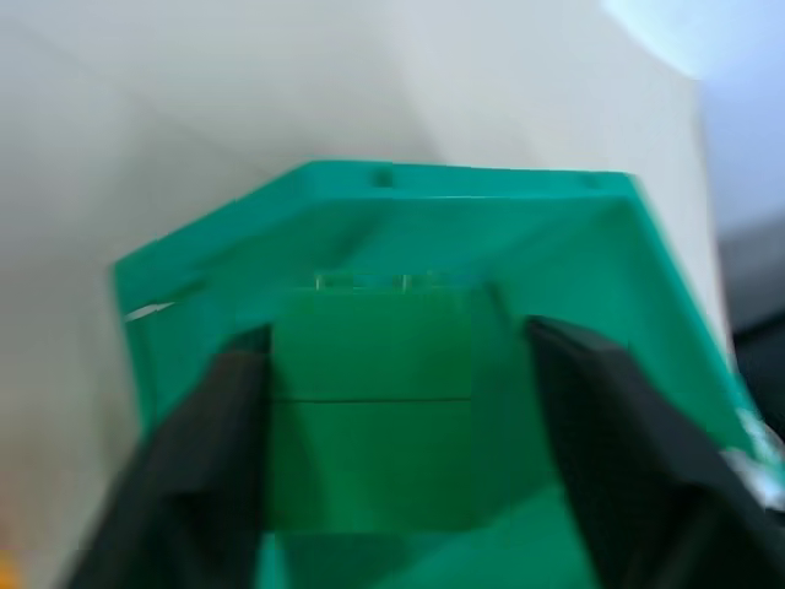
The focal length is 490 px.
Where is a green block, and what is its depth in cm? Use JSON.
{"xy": [369, 393], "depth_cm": 8.6}
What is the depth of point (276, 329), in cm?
8.6
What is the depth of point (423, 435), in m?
0.086
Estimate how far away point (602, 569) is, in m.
0.072
